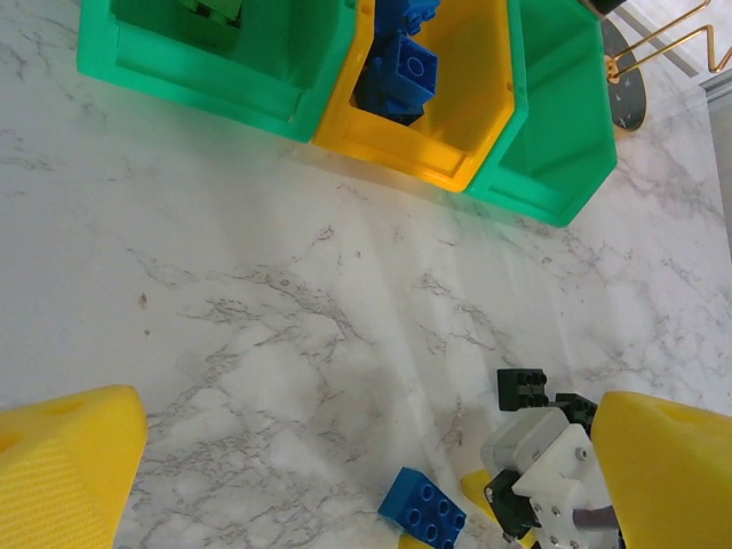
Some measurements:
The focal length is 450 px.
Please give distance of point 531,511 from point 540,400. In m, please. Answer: approximately 0.164 m
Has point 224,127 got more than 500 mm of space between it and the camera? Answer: no
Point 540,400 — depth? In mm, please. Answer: approximately 335 mm
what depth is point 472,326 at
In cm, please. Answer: approximately 34.5 cm
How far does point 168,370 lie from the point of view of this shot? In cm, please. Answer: approximately 22.8 cm
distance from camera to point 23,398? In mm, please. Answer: approximately 195 mm
